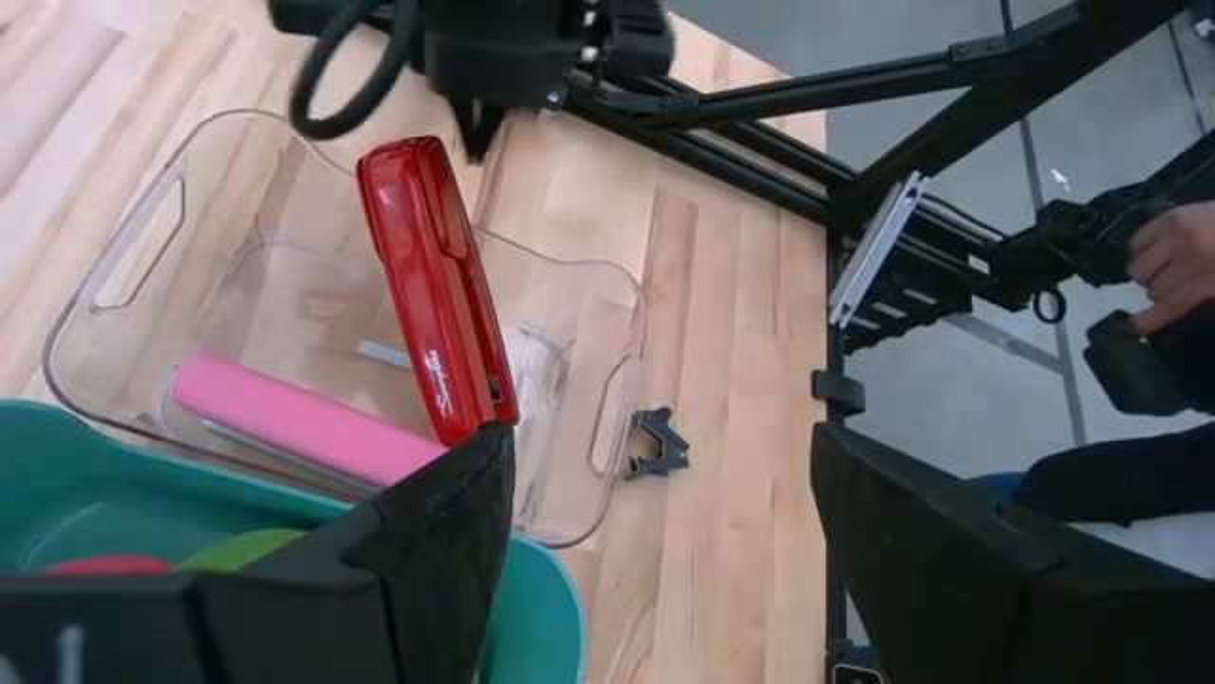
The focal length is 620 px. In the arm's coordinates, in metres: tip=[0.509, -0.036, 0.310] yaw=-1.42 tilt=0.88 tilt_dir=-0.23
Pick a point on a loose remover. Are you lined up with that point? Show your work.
Loose remover: at (654, 441)
Going straight down, the gripper lands at: (420, 586)
Gap right in the image ≈ 0.154 m
Gap up in the image ≈ 0.105 m
Image right, in the arm's axes = (cos(yaw), sin(yaw)) = (cos(-1.42), sin(-1.42)) = (0.150, -0.989)
Image up, in the arm's axes = (-sin(yaw), cos(yaw)) = (0.989, 0.150)
Move = gap right × image right + gap up × image up = 0.154 × (0.150, -0.989) + 0.105 × (0.989, 0.150) = (0.127, -0.137) m
New position = tip + move = (0.509, -0.036) + (0.127, -0.137) = (0.636, -0.173) m
Distance to move = √(0.127² + (-0.137)²) = 0.187 m
Lined up (within 0.02 m)? 0.187 ≥ 0.02, so no
